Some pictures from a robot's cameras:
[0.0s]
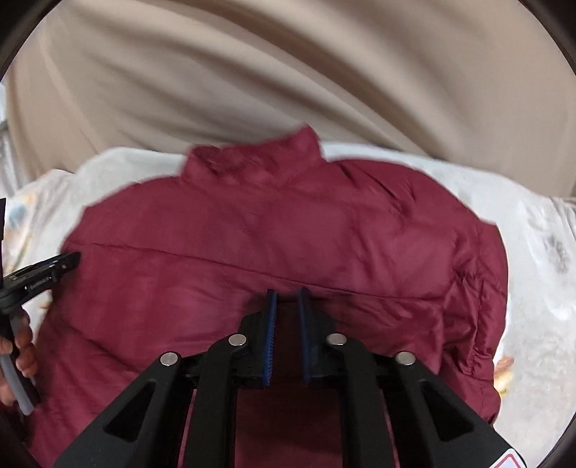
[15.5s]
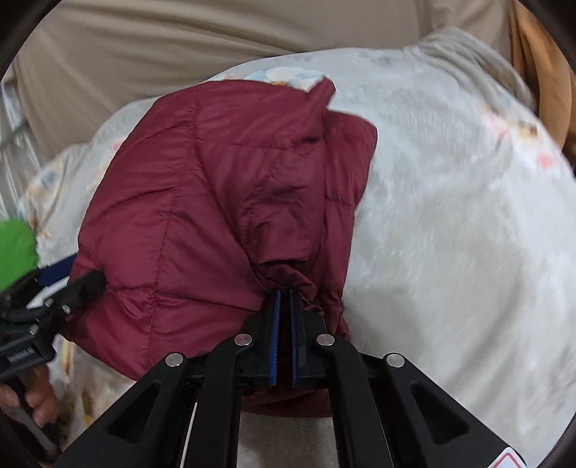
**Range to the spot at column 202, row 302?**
10.6 cm.

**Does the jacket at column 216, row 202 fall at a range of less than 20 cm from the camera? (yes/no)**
Yes.

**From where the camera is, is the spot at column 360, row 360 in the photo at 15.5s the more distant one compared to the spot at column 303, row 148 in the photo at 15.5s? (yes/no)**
No.

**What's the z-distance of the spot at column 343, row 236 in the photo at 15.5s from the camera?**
12.3 cm.

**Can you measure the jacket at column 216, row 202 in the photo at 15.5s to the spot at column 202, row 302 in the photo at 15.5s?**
5.5 cm.

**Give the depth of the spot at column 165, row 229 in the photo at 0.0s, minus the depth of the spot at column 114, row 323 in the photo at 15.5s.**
5.0 cm.

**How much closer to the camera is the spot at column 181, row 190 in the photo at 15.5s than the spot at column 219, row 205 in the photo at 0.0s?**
4.1 cm.

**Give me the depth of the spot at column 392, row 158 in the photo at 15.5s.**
18.9 cm.

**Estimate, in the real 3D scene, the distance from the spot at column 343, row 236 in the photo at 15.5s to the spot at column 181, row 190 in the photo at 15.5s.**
9.7 cm.

